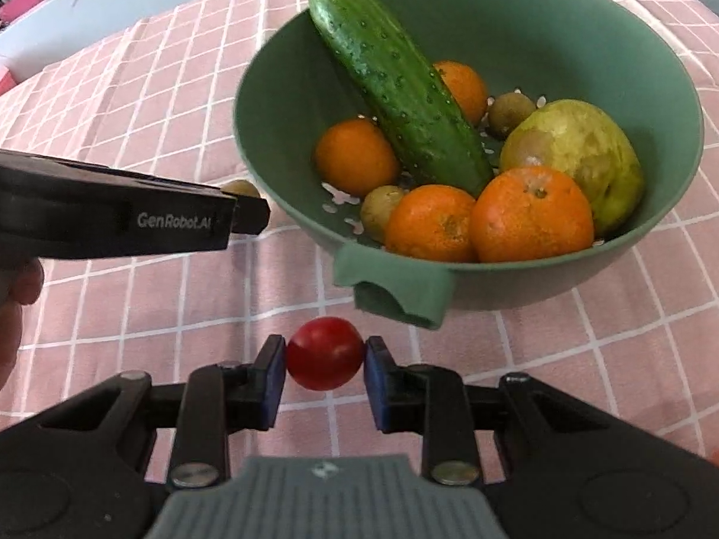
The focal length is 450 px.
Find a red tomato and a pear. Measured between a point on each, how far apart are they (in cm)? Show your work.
Red tomato: at (326, 353), depth: about 12.7 cm
Pear: at (579, 157), depth: about 14.5 cm
Offset across the image: about 11.5 cm
Depth offset = 14.5 - 12.7 = 1.8 cm
Total distance = sqrt(offset across the image^2 + depth offset^2) = sqrt(11.5^2 + 1.8^2) = 11.6 cm
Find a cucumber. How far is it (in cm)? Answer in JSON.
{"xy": [396, 86], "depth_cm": 18.6}
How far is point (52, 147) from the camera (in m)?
0.370
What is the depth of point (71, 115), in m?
0.396
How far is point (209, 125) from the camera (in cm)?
31.0
